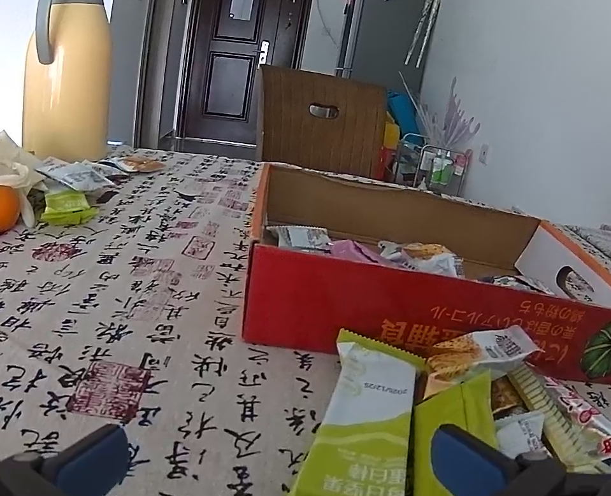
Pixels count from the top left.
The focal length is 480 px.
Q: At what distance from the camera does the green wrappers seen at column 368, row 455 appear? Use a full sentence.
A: Looking through the camera, the green wrappers seen at column 368, row 455 is about 19.9 cm away.
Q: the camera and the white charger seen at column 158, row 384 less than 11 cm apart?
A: I can't find the white charger in this picture.
